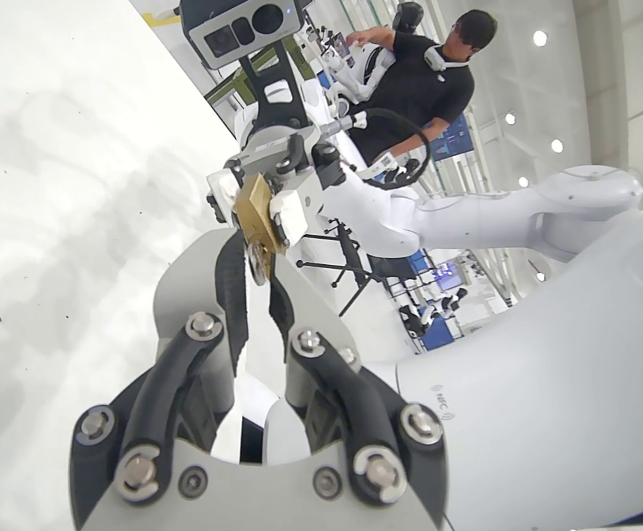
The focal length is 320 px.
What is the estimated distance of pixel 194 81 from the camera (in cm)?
230.7

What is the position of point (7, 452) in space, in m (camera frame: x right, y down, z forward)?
(-0.162, 0.099, 0.135)

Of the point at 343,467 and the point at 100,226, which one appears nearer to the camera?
the point at 343,467

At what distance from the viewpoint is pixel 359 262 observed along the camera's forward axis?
2.868 m

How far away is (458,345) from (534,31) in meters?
5.527

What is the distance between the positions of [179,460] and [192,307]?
45 mm

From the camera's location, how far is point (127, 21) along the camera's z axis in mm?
432

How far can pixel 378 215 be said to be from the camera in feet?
1.712

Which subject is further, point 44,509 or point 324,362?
point 44,509

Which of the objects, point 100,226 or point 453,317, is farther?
point 453,317

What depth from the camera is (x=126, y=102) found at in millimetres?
352

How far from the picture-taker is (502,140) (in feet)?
18.034

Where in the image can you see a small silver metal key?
(262, 267)

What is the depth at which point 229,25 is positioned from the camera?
167 mm

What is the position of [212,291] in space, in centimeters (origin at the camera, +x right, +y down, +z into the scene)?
(-3.4, 0.8, 9.6)

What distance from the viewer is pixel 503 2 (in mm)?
4095

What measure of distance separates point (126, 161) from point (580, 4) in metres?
5.520

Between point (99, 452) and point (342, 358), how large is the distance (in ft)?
0.198
